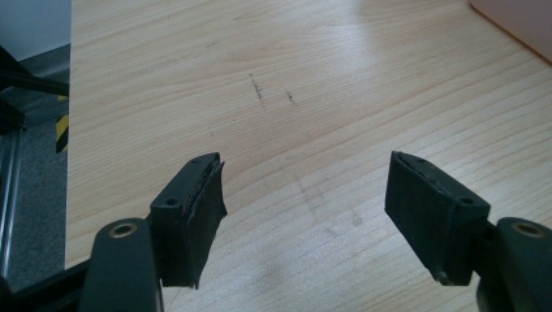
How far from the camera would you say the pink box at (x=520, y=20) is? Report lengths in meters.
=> That's 0.200 m.
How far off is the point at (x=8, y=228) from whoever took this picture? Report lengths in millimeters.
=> Depth: 884 mm.
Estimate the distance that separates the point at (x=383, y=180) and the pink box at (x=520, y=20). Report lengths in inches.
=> Somewhere around 6.3 in.
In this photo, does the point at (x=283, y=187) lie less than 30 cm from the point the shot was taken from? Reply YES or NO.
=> YES.
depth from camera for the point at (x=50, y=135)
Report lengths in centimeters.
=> Maybe 106.2 cm.
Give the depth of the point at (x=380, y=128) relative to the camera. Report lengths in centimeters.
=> 18.3 cm or so.
